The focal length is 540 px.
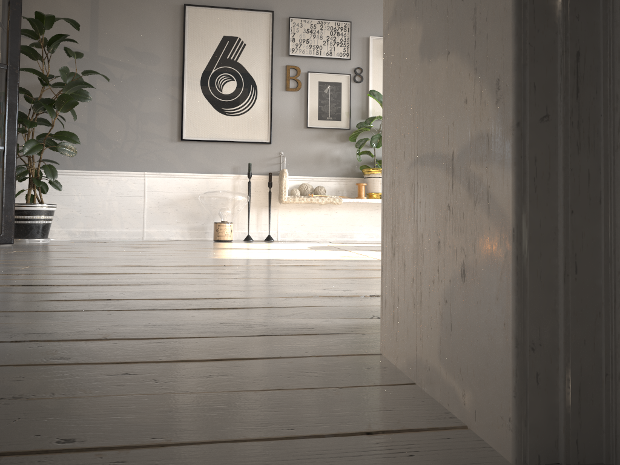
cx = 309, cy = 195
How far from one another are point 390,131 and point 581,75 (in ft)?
1.27

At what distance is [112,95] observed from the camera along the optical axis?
472cm

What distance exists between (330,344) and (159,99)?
4.21 m

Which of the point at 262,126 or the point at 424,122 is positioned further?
the point at 262,126

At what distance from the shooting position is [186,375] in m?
0.78

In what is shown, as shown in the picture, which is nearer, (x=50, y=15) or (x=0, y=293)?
(x=0, y=293)

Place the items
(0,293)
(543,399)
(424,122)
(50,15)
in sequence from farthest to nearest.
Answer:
1. (50,15)
2. (0,293)
3. (424,122)
4. (543,399)

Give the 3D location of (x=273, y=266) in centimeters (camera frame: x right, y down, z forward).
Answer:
(-16, 32, 242)

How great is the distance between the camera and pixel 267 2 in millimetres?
4975

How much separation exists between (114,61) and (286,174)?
1825mm

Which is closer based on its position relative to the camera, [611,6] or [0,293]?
[611,6]

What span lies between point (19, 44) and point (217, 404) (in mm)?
3816

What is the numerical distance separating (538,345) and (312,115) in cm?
457

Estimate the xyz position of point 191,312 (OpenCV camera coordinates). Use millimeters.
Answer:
(-283, 278, 1280)

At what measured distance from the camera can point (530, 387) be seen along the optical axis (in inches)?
19.9

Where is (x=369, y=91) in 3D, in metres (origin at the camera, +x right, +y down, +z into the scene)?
(0.56, -0.99, 5.09)

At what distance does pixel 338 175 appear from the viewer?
198 inches

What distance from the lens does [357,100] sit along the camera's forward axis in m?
5.09

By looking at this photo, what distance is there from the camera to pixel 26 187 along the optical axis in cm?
457

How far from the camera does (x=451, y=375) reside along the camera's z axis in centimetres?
64

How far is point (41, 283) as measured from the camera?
1.73 m

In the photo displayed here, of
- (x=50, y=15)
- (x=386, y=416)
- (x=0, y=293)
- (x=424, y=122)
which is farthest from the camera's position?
(x=50, y=15)

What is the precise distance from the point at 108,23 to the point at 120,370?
457 cm
